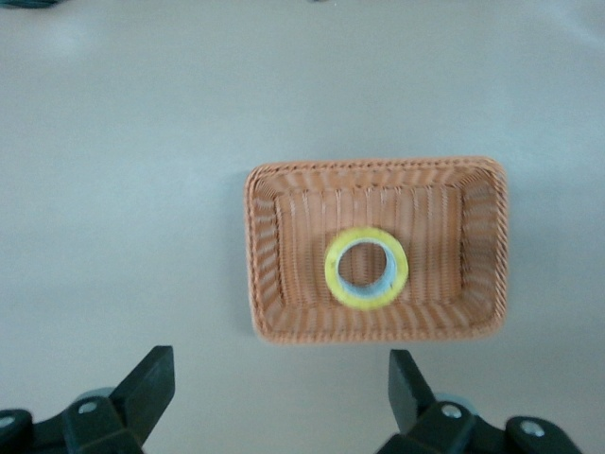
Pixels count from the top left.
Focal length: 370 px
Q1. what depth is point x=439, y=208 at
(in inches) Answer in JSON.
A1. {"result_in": 21.4}

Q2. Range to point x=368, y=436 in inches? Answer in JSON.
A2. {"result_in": 23.1}

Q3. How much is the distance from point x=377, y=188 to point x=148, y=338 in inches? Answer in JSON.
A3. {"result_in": 16.6}

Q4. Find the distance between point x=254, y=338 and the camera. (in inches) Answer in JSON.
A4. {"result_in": 22.5}

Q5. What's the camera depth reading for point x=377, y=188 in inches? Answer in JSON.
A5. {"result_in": 21.2}

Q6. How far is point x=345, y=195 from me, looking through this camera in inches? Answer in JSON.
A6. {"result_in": 21.3}

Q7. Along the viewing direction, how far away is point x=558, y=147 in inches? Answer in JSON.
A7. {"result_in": 21.0}

